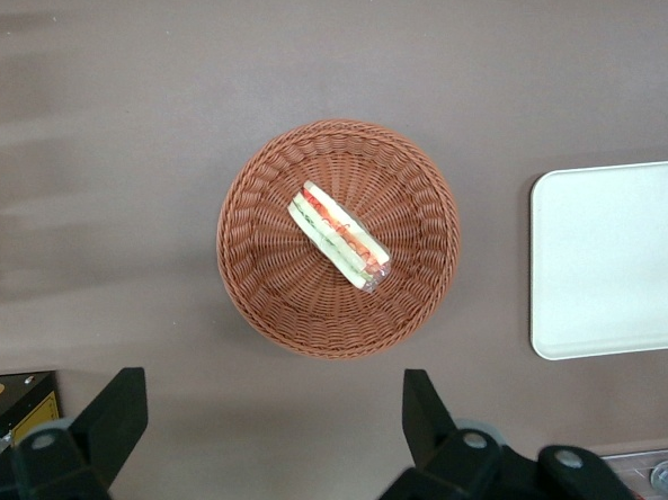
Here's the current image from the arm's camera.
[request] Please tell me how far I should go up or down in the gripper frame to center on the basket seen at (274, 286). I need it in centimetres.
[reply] down: 8.2 centimetres
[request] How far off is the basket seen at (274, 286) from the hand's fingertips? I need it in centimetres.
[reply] about 41.1 centimetres
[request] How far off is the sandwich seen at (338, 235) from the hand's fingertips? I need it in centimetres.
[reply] about 32.4 centimetres
